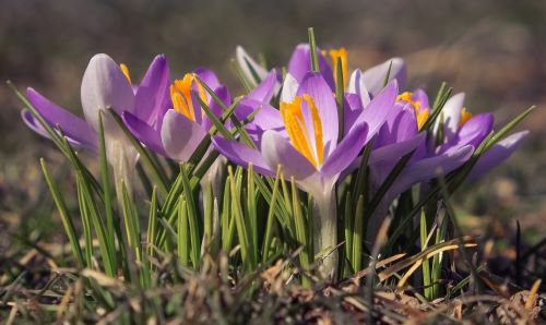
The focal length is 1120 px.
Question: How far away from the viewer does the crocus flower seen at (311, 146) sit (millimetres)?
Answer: 458

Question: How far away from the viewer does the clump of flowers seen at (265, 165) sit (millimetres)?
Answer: 457

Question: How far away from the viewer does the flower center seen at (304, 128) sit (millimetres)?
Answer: 457

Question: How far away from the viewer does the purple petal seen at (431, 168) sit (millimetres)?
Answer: 481

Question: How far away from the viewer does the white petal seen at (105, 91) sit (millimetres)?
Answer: 468

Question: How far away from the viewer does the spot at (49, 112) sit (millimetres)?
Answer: 480

